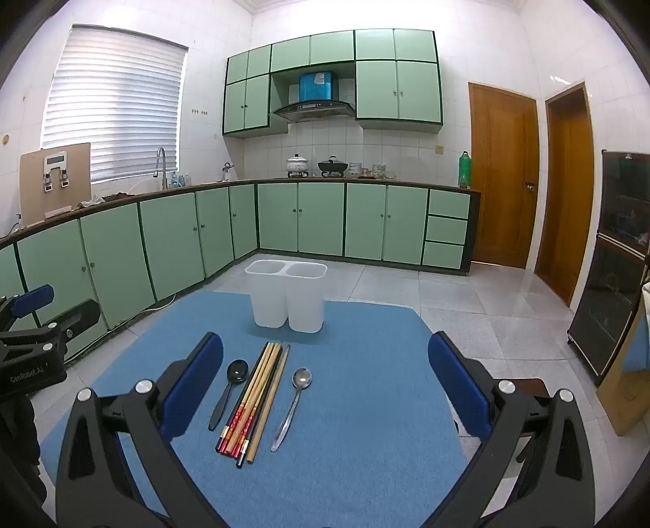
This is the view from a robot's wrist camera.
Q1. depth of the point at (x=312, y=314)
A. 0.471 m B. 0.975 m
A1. A. 0.471 m

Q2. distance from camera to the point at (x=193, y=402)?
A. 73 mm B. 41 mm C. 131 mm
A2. A. 73 mm

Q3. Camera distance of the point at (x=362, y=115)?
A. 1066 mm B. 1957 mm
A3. B. 1957 mm

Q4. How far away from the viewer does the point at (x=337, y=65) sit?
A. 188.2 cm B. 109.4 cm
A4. A. 188.2 cm

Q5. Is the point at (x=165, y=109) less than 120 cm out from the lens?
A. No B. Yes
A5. A. No

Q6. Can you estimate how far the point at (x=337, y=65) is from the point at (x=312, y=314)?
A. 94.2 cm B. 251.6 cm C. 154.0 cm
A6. B. 251.6 cm

